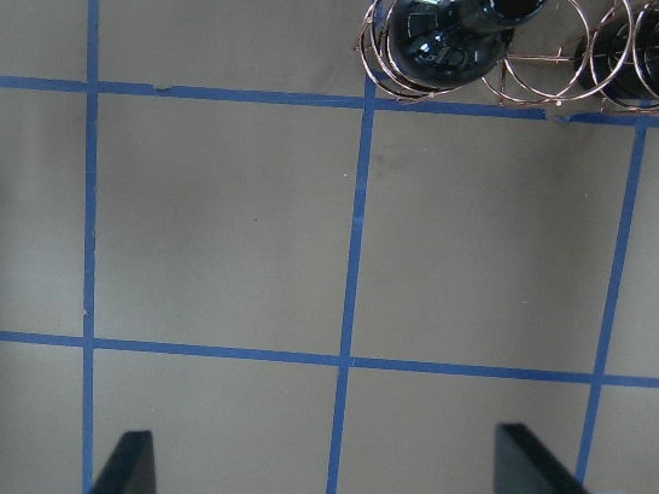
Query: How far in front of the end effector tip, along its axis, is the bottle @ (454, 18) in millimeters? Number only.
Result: 134
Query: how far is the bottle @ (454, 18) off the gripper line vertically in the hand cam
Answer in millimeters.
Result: 155 up
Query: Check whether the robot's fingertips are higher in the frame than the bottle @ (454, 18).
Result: no
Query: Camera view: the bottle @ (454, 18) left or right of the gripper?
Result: right
